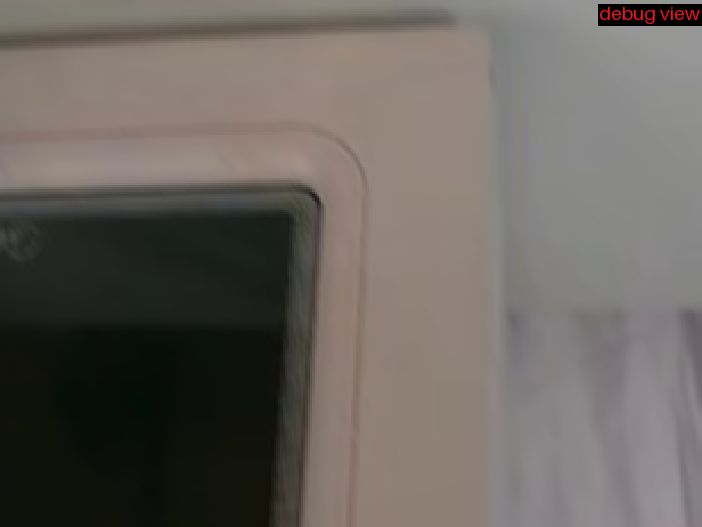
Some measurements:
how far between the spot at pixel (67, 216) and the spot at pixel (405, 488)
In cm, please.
15.2 cm.
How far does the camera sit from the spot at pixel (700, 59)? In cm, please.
40.5 cm.
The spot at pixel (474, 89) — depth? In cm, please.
34.9 cm.
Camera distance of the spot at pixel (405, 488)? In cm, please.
29.2 cm.
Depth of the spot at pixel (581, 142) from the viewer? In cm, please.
46.1 cm.
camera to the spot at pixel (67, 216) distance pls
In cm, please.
36.1 cm.
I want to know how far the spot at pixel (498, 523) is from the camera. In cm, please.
30.8 cm.
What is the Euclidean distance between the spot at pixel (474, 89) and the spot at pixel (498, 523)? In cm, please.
14.0 cm.
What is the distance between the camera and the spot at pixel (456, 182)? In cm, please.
33.4 cm.
